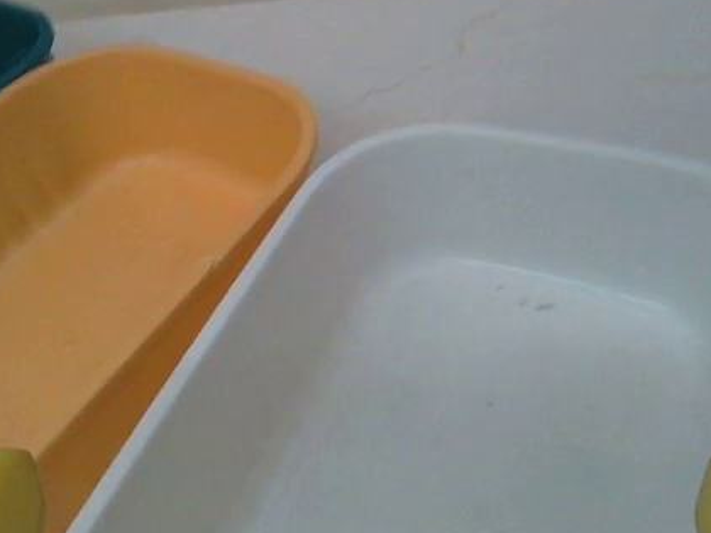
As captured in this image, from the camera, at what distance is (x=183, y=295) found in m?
0.21

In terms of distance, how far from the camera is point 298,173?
0.24 metres

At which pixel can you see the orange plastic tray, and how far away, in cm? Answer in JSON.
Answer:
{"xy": [44, 268], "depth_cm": 31.0}

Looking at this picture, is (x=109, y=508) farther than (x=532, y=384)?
No

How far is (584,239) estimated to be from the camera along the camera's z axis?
0.23 metres

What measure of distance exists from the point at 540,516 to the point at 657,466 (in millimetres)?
41

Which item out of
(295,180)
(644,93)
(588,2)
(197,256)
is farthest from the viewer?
(588,2)

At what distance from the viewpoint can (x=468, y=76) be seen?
14.31 inches

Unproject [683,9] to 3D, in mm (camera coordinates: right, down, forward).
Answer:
(190, -149, 377)

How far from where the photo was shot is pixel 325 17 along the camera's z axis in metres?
0.43

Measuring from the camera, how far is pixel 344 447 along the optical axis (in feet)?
0.76

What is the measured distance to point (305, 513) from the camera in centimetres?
21.8

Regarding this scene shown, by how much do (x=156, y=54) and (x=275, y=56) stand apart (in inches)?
4.54

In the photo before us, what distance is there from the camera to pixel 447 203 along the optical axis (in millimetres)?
254

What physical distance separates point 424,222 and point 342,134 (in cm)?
10.6

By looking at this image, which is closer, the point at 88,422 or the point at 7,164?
the point at 88,422

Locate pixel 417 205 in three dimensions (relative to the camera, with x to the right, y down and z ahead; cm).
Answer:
(2.4, -2.4, 25.7)

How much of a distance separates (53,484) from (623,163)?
19.7cm
